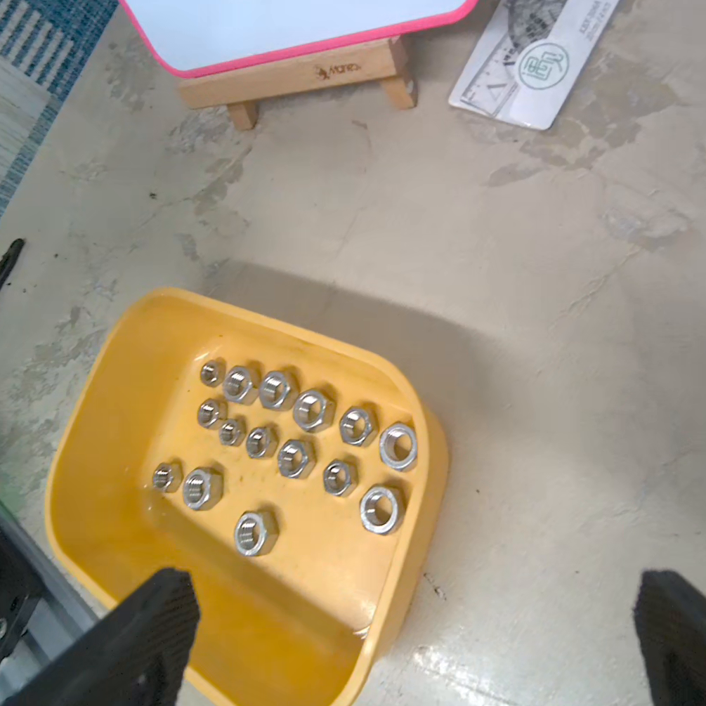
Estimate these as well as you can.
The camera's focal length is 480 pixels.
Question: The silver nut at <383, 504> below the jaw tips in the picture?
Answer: No.

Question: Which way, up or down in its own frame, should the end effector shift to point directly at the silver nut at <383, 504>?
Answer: Down.

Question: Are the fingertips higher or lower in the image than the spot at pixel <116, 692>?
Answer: Higher.

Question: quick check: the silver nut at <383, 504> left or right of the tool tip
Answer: Left.

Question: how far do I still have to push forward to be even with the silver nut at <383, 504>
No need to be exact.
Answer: 6 in.

